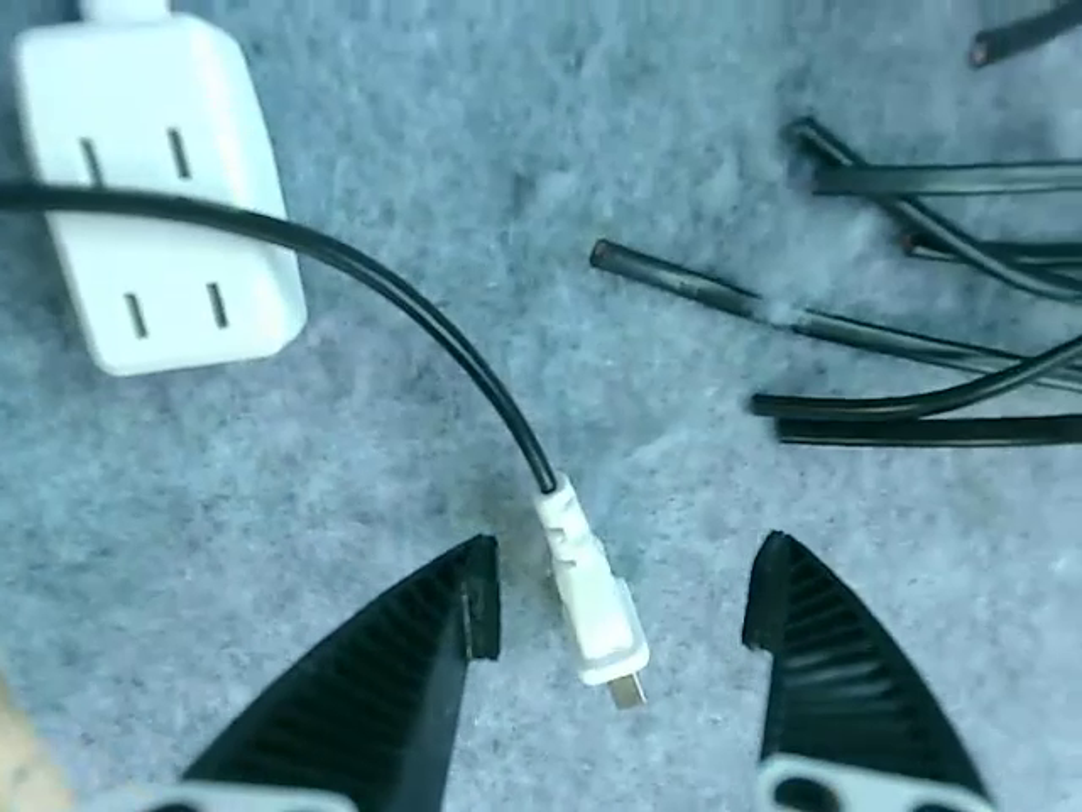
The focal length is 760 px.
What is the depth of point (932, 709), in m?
0.09
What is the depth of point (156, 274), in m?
0.11
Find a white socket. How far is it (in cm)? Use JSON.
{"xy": [161, 181], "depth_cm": 10.9}
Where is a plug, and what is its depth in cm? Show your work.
Pixel: (587, 606)
Edges: (565, 476), (618, 679)
Apparent span = √((618 - 565)² + (679 - 476)²) = 210 px
Actual span ≈ 4.0 cm
Depth = focal length × actual span / apparent span = 760 × 4.0 / 210 = 14.5 cm
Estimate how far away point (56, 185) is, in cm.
10.6
